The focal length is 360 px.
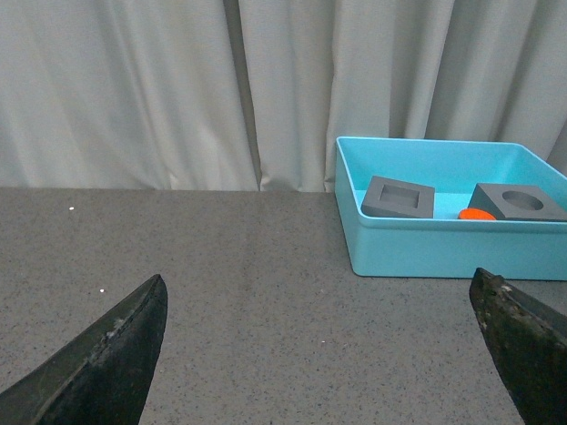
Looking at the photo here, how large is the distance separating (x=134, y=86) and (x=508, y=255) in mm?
584

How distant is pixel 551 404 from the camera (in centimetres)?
7.4

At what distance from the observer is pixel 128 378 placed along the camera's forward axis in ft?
0.253

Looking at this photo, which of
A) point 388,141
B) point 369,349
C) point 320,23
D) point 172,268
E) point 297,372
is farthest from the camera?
point 388,141

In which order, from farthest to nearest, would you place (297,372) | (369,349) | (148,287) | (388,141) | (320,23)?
(388,141)
(320,23)
(369,349)
(297,372)
(148,287)

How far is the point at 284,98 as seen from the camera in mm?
555

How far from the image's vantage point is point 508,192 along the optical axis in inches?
20.64

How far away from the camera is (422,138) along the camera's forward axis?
2.052 ft

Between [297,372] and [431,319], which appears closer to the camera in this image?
[297,372]

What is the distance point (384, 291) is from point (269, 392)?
0.650ft

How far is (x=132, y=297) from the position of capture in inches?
3.34

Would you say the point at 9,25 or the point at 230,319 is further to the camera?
the point at 9,25

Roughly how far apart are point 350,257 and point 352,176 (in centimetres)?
19.9

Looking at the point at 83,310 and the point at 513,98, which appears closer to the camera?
the point at 83,310

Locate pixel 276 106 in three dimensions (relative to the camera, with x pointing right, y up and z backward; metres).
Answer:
(-0.011, 0.161, -0.556)

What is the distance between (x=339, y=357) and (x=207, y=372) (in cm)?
13.7

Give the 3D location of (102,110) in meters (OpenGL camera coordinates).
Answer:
(-0.288, 0.162, -0.573)

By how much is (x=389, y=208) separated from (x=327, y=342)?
7.33 inches

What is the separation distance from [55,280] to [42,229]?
131mm

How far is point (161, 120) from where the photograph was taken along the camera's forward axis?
583 millimetres

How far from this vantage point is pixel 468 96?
0.594 metres

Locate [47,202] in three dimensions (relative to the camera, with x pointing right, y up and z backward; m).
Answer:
(-0.401, 0.017, -0.609)

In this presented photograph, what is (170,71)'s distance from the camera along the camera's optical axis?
54.6 centimetres
